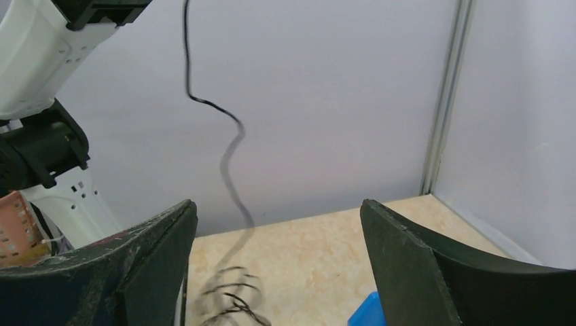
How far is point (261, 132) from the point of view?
72.3 centimetres

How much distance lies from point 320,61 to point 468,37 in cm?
37.2

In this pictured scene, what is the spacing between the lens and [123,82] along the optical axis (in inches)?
23.69

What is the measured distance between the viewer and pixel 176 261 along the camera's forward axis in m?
0.119

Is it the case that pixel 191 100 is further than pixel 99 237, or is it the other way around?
pixel 191 100

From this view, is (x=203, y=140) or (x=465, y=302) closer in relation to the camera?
(x=465, y=302)

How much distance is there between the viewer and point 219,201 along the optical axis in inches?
30.65

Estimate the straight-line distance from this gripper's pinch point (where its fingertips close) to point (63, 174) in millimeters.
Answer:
353

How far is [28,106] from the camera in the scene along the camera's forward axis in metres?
0.321

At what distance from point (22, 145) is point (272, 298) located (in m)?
0.469

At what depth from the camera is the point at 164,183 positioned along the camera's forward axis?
721 mm

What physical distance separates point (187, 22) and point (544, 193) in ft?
2.649

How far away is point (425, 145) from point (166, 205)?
741 mm

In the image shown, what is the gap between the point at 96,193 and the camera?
405mm

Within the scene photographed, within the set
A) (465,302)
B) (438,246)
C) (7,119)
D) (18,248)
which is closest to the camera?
(465,302)

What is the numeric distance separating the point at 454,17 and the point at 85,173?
0.835 meters

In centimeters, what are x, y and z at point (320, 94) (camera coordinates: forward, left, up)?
(71.5, -8.0, 17.3)

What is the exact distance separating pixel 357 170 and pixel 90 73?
2.223ft

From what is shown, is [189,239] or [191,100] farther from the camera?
[191,100]

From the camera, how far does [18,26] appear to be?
0.255 m

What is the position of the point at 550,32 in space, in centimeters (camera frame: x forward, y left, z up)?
(54.3, -49.0, 24.7)

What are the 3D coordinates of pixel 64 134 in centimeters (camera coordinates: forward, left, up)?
(37.0, 28.6, 3.9)

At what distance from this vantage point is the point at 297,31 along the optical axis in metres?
0.640

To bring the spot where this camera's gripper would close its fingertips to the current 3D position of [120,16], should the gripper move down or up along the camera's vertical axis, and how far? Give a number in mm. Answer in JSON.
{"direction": "up", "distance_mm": 155}

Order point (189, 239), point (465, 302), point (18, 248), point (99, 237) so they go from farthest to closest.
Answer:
point (18, 248) → point (99, 237) → point (189, 239) → point (465, 302)

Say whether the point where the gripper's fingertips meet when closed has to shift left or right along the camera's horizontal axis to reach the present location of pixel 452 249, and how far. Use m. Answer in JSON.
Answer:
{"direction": "right", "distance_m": 0.051}

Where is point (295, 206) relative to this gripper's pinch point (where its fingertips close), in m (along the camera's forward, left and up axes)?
(0.694, -0.026, -0.097)
